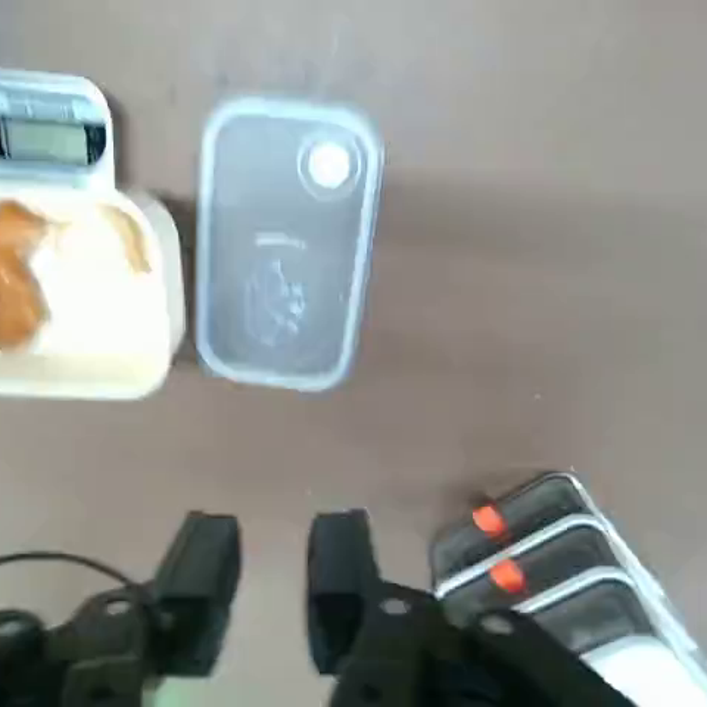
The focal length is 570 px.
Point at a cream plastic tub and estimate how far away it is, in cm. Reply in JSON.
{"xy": [109, 354], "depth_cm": 37.4}
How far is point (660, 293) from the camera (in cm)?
36.8
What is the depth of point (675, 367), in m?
0.39
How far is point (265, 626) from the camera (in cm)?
52.8
